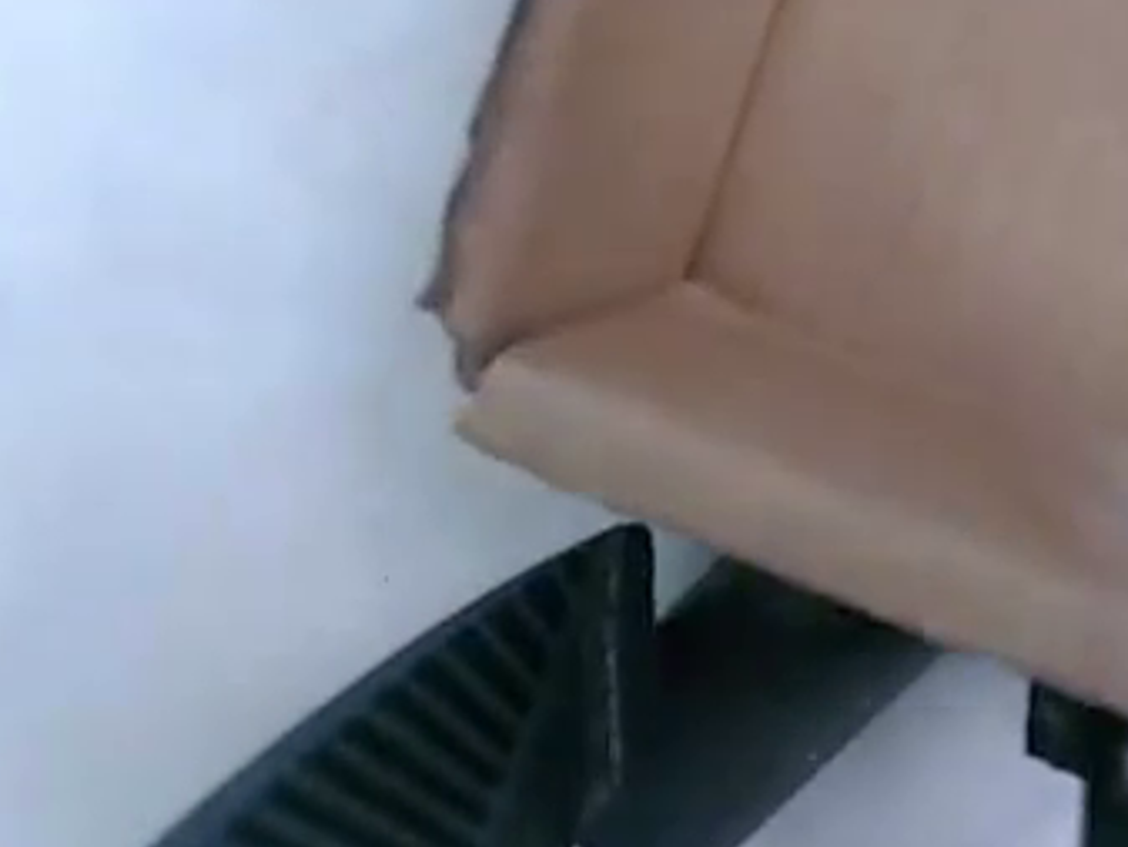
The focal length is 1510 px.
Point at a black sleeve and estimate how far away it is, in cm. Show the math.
Pixel: (761, 714)
Edges: (653, 643), (798, 788)
Size in pixels = √((798 - 653)² + (788 - 643)²) = 205 px
Physical size ≈ 1.7 cm
Distance from the camera = focal length · physical size / size in pixels = 1510 · 1.7 / 205 = 12.5 cm
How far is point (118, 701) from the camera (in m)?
0.14
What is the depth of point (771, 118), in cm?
12.7
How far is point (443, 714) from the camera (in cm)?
10.3
